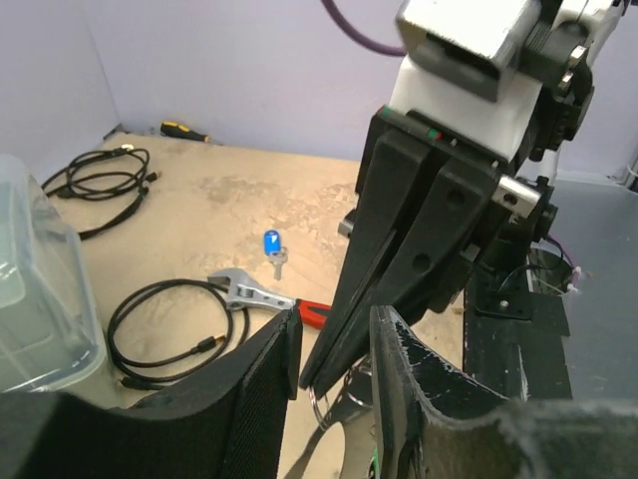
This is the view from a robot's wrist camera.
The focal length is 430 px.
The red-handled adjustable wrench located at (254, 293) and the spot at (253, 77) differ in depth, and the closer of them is the red-handled adjustable wrench located at (254, 293).
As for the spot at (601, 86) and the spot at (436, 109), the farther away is the spot at (601, 86).
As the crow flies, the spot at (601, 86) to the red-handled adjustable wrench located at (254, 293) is 63.8 centimeters.
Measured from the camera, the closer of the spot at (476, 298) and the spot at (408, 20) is the spot at (408, 20).
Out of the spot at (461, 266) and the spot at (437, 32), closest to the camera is the spot at (437, 32).
